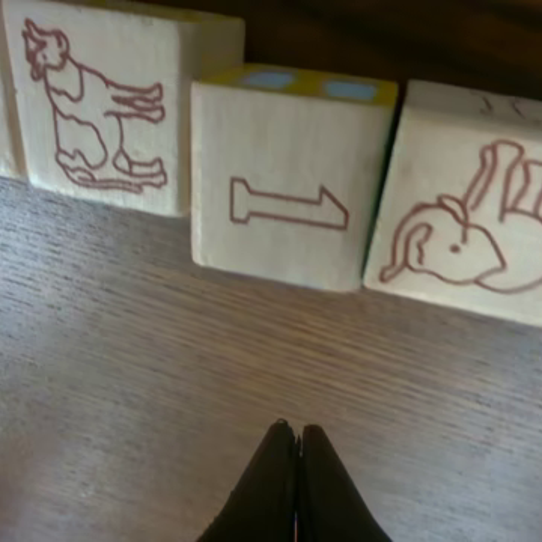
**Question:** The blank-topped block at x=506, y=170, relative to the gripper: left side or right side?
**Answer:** Right

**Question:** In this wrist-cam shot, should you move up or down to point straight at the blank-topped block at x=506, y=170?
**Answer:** Up

